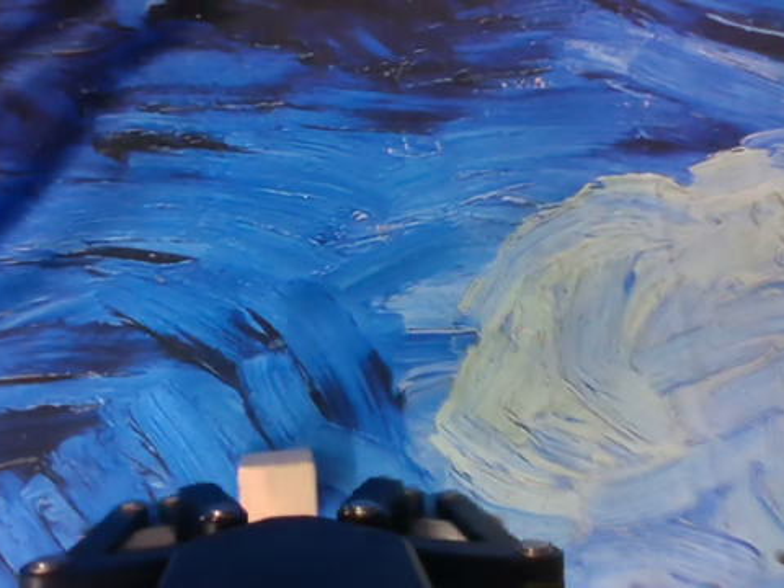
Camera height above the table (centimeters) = 32
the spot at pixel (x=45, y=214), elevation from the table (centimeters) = 0
